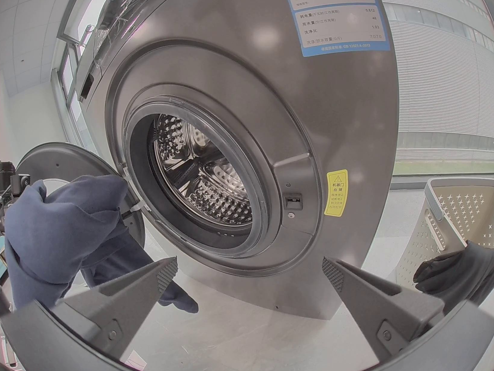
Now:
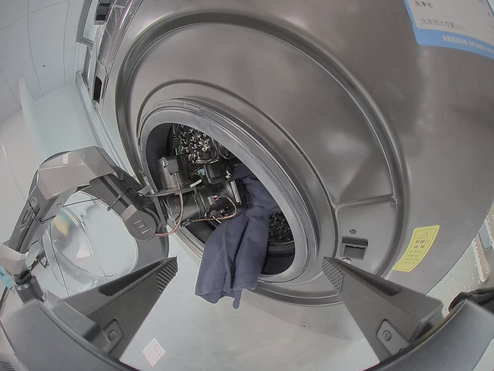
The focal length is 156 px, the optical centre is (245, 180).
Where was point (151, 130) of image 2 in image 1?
[139, 120]
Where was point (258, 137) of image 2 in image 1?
[221, 122]
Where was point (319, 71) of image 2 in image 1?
[253, 80]
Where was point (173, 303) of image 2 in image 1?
hidden
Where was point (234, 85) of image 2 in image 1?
[205, 88]
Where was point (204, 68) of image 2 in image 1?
[186, 76]
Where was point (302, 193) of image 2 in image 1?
[251, 159]
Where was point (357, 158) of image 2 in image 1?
[280, 129]
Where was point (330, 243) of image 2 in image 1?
[276, 200]
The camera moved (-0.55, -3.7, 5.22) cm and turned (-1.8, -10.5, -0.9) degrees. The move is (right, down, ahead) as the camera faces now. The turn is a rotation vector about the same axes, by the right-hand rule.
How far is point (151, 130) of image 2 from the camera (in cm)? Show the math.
Same point in image 1: (139, 120)
Lens distortion: too large to triangulate
Estimated depth ≈ 17.7 cm
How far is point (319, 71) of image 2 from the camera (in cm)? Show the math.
Same point in image 1: (253, 80)
Lens distortion: too large to triangulate
Estimated depth ≈ 6.0 cm
